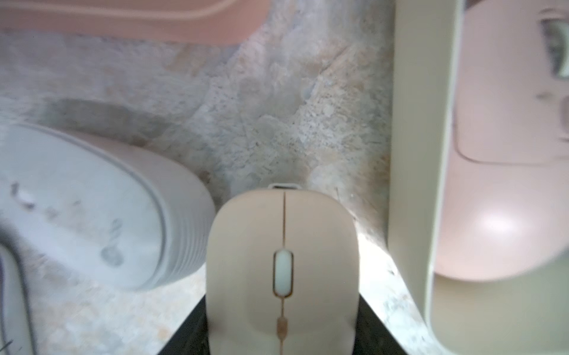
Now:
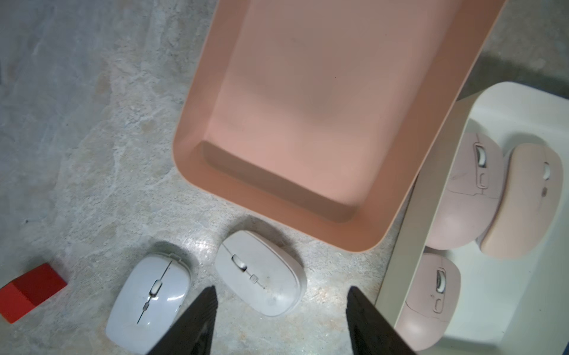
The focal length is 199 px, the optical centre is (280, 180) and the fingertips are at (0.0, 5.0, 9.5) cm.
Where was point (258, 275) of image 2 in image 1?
[57, 206]
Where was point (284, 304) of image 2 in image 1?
[142, 259]
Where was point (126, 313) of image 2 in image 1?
out of view
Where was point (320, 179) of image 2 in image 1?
out of view
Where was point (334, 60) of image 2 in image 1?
out of view
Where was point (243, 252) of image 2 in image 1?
[21, 169]
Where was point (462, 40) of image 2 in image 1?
out of view
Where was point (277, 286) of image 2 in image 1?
[106, 219]
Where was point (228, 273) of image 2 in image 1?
[16, 217]
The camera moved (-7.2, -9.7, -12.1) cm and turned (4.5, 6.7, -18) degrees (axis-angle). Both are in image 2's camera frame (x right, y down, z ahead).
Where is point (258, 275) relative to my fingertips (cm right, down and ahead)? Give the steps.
Same point in image 1: (57, 206)
Lens distortion: small
Without the rotation = (57, 206) rotated by (-4.5, -6.7, 18) degrees = (-2, 141)
Shift in x = -2 - 258 = -260 px
Pixels from centre = -2 - 280 = -282 px
Depth = (focal length · move right - pixels from centre · move ahead) / shift = (199 · (-7.2) - (-282) · (-12.1)) / (-260) = (-1432.8 - 3412.2) / (-260) = -4845 / (-260) = 18.6 cm
Right of the camera ≈ -2.1 cm
Down from the camera ≈ 8.3 cm
From the fingertips = (right, down, depth) - fingertips = (-2.1, 8.3, 18.6) - (0.0, 5.0, 9.5) = (-2.1, 3.3, 9.1) cm
Between the fingers? no
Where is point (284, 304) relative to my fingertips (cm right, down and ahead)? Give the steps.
Same point in image 1: (142, 259)
Lens distortion: small
Without the rotation = (142, 259) rotated by (-4.5, -6.7, 18) degrees = (76, 229)
Shift in x = 76 - 284 = -208 px
Pixels from centre = 76 - 280 = -204 px
Depth = (focal length · move right - pixels from centre · move ahead) / shift = (199 · (-7.2) - (-204) · (-12.1)) / (-208) = (-1432.8 - 2468.4) / (-208) = -3901.2 / (-208) = 18.8 cm
Right of the camera ≈ 0.3 cm
Down from the camera ≈ 10.9 cm
From the fingertips = (right, down, depth) - fingertips = (0.3, 10.9, 18.8) - (0.0, 5.0, 9.5) = (0.3, 5.9, 9.3) cm
Between the fingers? no
